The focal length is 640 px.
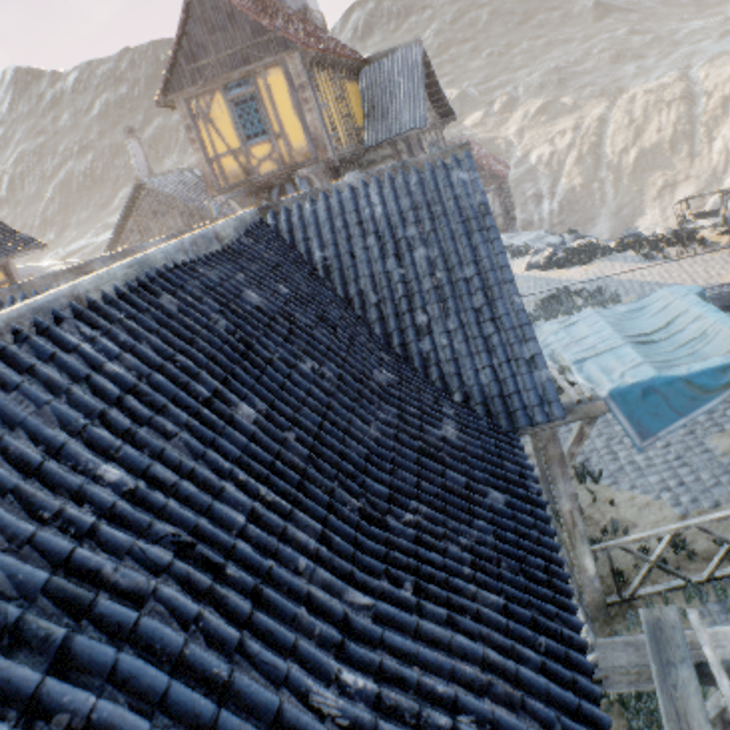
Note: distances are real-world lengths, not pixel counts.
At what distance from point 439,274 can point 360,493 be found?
401cm

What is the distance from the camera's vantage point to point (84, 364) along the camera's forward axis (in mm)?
3812

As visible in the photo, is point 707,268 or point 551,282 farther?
point 551,282

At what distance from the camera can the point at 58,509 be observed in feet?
9.34

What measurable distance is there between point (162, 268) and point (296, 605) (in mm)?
3280

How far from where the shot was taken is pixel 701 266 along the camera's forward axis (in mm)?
20251

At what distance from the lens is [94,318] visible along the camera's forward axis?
4.18m

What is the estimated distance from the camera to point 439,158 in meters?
8.33

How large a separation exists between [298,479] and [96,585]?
1.61 metres

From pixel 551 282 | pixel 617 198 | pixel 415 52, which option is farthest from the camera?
pixel 617 198

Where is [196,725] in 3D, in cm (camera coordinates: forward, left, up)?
(247, 58, -124)

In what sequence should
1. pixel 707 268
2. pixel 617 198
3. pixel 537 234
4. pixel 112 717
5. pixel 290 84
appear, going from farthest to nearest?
pixel 617 198 → pixel 537 234 → pixel 707 268 → pixel 290 84 → pixel 112 717

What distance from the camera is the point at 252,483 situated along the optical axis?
3.84 m

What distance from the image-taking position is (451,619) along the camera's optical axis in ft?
12.3

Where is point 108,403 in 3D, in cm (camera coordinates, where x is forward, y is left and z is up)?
(367, 141, -19)

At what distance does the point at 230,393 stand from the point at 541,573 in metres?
2.50

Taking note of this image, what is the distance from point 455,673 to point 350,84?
2082cm

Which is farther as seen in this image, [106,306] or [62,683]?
[106,306]

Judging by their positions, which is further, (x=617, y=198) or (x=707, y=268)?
(x=617, y=198)

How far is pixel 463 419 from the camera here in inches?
267

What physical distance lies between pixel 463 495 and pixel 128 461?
2761mm

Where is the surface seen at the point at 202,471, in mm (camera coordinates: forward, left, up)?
(3633, 877, -554)

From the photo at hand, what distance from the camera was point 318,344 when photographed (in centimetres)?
615
